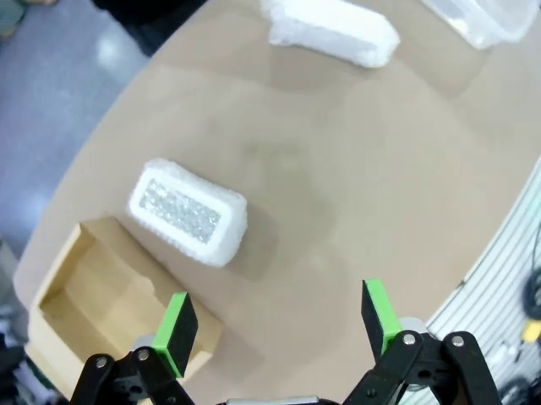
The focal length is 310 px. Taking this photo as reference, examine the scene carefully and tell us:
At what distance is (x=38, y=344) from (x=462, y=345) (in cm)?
59.7

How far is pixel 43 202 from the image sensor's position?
1396 millimetres

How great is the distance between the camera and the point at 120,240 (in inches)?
15.32

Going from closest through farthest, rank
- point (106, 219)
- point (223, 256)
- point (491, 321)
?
point (223, 256) < point (106, 219) < point (491, 321)

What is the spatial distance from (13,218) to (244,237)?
185.9cm

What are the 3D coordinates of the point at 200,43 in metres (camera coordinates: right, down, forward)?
(-0.111, -0.248, 0.410)

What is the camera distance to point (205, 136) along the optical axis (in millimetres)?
417

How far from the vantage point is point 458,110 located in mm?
401

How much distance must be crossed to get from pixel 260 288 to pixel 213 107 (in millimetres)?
266

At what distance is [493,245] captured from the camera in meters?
0.543

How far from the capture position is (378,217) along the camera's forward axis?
0.416 m

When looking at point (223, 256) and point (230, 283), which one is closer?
point (223, 256)

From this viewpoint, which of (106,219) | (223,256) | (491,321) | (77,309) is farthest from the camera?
(491,321)

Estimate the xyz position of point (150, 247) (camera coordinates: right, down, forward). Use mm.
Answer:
(-183, 60, 429)

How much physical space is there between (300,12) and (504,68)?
0.379 m

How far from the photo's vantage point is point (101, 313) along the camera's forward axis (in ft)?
1.434

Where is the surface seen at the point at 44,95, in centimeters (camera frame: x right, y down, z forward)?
(-138.1, -67.4, 138.9)

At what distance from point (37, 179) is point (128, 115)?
150.7cm

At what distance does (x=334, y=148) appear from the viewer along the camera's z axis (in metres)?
0.412

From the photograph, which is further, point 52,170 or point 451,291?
point 52,170

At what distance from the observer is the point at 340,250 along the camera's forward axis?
1.379 ft

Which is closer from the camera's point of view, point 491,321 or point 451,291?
point 451,291

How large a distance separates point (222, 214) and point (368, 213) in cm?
20.2
